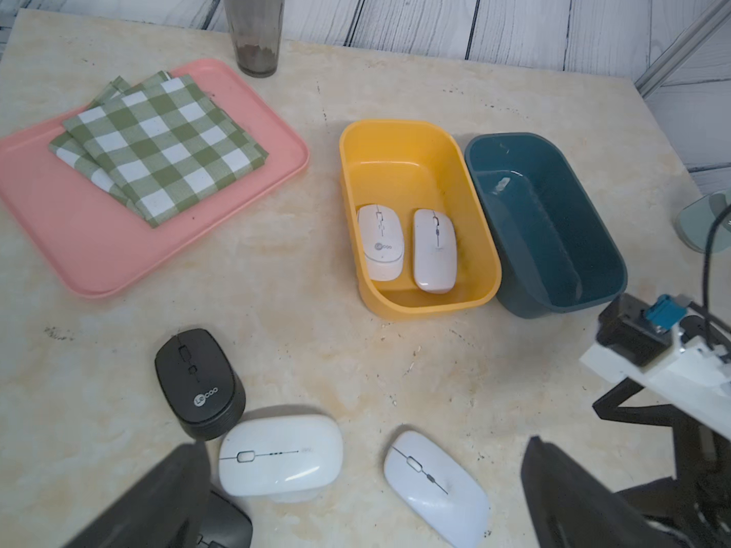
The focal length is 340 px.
Q1. If I draw an arrow from the glossy white mouse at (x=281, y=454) to the gripper, does it point right or left?
A1. right

Q2. From the camera's view, does the glossy white mouse add to the count of things on the gripper's right side?
A2. no

